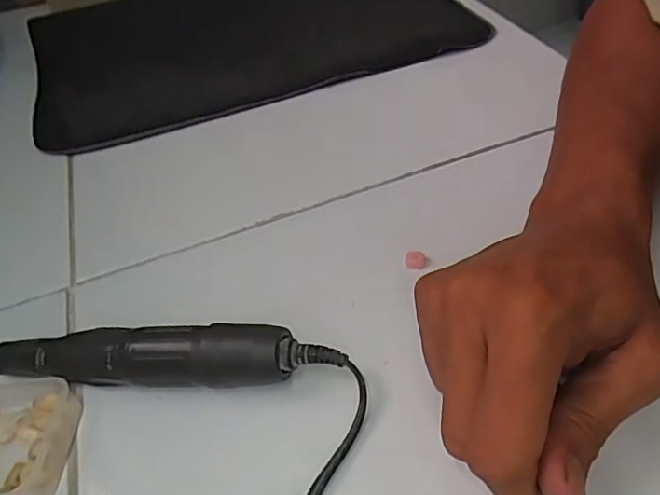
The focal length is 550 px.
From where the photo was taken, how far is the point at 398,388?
0.844ft

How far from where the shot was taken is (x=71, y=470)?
0.258 metres

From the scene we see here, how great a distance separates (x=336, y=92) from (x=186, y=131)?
12.3 cm

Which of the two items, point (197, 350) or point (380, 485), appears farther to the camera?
point (197, 350)

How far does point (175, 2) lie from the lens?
0.577 meters

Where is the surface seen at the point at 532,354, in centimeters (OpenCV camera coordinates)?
(6.7, 3.5, 17.3)

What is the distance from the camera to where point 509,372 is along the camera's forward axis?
0.176 m

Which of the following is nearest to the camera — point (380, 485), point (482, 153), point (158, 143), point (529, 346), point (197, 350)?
point (529, 346)

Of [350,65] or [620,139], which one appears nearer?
[620,139]

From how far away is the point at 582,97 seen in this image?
1.024ft

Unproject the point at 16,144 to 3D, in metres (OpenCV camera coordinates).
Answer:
(-0.225, -0.075, 0.448)

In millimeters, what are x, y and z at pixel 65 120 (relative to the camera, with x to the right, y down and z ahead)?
(-196, -96, 458)

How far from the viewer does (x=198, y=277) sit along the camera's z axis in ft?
1.082

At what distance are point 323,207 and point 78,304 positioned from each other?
147mm

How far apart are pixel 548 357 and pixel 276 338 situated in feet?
0.422

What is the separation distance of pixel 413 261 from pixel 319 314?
60mm

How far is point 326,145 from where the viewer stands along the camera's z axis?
1.539ft

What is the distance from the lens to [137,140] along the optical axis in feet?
1.464

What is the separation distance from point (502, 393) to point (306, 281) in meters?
0.159

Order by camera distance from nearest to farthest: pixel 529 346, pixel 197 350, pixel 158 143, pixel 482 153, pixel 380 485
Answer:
pixel 529 346, pixel 380 485, pixel 197 350, pixel 482 153, pixel 158 143

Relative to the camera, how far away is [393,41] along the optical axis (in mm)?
500

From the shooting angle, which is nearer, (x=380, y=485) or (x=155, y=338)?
(x=380, y=485)

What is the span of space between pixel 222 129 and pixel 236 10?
190 millimetres
